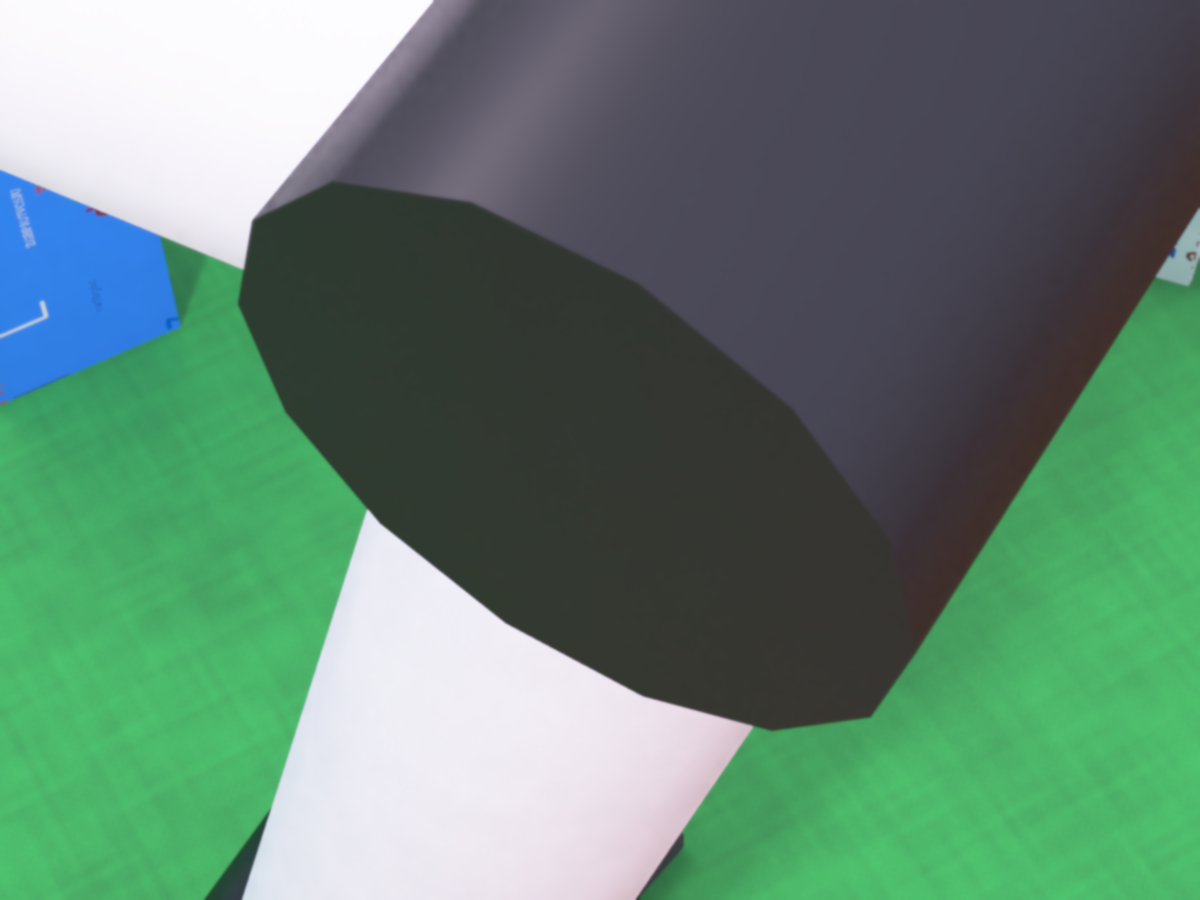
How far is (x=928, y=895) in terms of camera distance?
3.238 feet

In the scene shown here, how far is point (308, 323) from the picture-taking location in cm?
44.0

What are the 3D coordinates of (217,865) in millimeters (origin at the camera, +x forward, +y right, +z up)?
(998, -117, -127)

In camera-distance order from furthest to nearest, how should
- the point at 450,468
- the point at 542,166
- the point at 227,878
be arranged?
1. the point at 227,878
2. the point at 450,468
3. the point at 542,166

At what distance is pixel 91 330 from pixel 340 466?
0.63m

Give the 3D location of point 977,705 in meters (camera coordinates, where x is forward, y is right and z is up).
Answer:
(1.022, 0.118, -0.080)

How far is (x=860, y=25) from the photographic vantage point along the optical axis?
408 millimetres

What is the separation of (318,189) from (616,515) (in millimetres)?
60

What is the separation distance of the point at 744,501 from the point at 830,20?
0.06 metres

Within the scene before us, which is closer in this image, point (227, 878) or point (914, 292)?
point (914, 292)

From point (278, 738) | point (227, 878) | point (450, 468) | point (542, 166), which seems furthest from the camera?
point (278, 738)

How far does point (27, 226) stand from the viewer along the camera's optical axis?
40.42 inches

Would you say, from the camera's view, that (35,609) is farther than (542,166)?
Yes

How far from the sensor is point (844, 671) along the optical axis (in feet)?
1.42

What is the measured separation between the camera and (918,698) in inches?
40.29

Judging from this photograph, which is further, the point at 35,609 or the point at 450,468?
the point at 35,609

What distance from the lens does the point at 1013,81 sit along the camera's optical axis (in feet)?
1.36

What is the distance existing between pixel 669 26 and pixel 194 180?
10.8 cm

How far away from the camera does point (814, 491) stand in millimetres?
400

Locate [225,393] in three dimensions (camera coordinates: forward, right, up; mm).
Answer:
(1092, -125, 19)

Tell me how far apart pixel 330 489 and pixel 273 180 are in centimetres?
60.1

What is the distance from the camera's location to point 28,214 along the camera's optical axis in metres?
1.02

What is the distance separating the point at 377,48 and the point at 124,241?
2.023 ft
